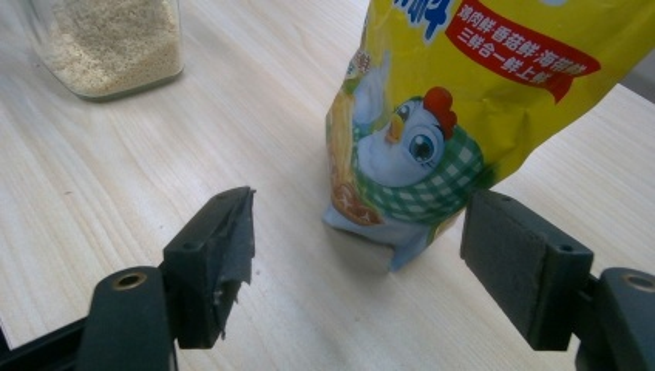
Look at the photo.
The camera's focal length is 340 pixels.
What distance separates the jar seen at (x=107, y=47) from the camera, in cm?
Around 18.9 centimetres.
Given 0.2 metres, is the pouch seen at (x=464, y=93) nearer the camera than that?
Yes.
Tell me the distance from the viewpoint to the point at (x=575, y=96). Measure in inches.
Around 3.4 inches.
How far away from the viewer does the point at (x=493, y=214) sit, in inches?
Around 3.4 inches.
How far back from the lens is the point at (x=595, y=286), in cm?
Around 6.5 centimetres.
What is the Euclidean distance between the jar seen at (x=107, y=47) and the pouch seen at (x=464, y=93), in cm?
Around 19.5 centimetres.
